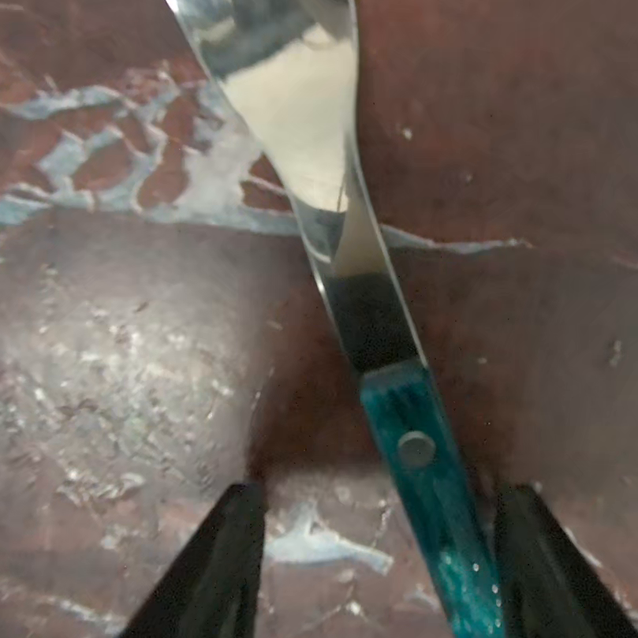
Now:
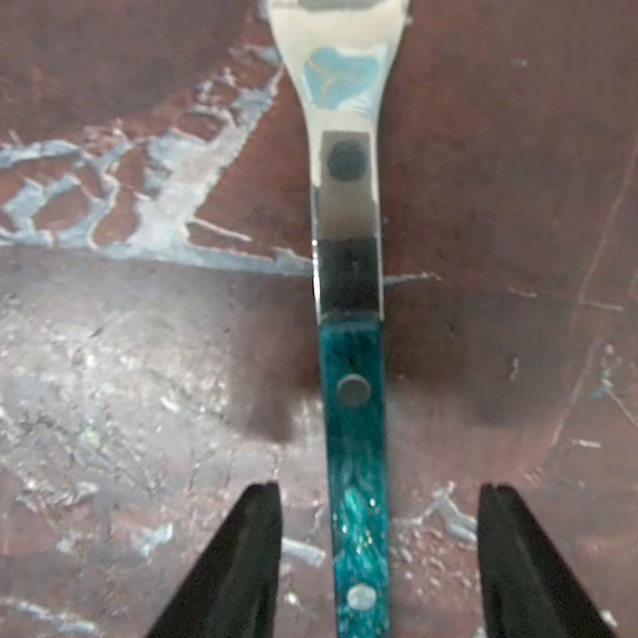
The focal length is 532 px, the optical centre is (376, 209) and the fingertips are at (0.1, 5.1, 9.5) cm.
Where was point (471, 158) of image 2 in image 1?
[570, 103]
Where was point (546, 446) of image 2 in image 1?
out of view
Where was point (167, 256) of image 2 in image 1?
[219, 220]
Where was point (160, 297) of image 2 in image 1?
[211, 267]
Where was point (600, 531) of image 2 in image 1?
out of view
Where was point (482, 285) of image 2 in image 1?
[580, 253]
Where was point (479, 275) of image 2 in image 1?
[578, 242]
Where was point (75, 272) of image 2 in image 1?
[118, 238]
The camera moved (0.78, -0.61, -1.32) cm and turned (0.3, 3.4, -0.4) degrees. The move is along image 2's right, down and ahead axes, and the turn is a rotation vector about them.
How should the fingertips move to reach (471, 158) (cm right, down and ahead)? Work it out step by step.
Match in image 1: (570, 103)
Lens distortion: small
With the camera's turn undone = (570, 103) rotated by (-0.3, -3.4, 0.4) degrees = (535, 109)
Parallax in x = 535 − 471 = 64 px
Pixels from centre = 535 − 376 = 159 px
Depth = (focal length × move right − pixels from centre × move ahead) / parallax = (532 × 0.78 − 159 × (-1.32)) / 64 = (414.96 − (-209.88)) / 64 = 624.84 / 64 = 9.8 cm
Right of the camera = (x − centre x) × depth / focal length = (471 − 376) × 9.8 / 532 = 1.8 cm
Down from the camera = (y − centre y) × depth / focal length = (158 − 209) × 9.8 / 532 = -0.9 cm
Offset = (right, down, depth) − fingertips = (1.8, -0.9, 9.8) − (0.1, 5.1, 9.5) = (1.7, -6.0, 0.3) cm
If I closed now, would that point be between the fingertips? no
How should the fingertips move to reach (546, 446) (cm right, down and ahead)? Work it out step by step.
Match in image 1: out of view, so can't triangulate
Depth ≈ 11.3 cm
Right of the camera ≈ 3.6 cm
Down from the camera ≈ 4.7 cm
Offset = (right, down, depth) − fingertips = (3.6, 4.7, 11.3) − (0.1, 5.1, 9.5) = (3.5, -0.4, 1.8) cm
If I closed now, would that point be between the fingertips? no
